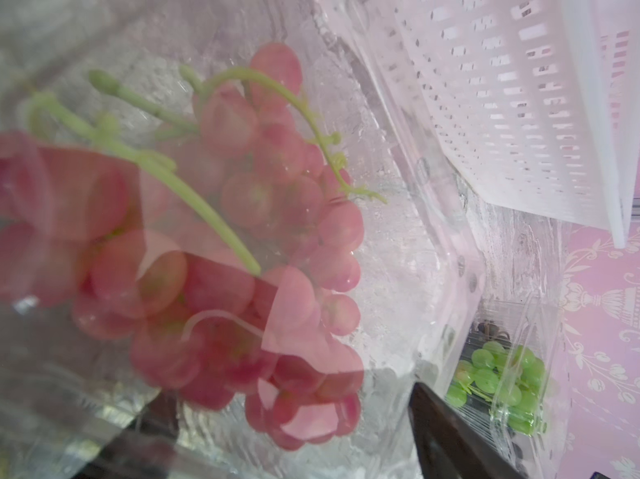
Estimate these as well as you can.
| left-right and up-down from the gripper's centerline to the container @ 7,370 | Left 0.093 metres; up 0.013 metres. |
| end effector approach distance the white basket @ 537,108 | 0.082 metres. |
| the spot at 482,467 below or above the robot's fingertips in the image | Below. |
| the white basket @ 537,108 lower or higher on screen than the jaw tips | Higher. |
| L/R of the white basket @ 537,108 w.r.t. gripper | Right. |
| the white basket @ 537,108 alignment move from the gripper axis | Right 0.116 metres; up 0.082 metres. |
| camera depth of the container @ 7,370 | 0.088 metres. |
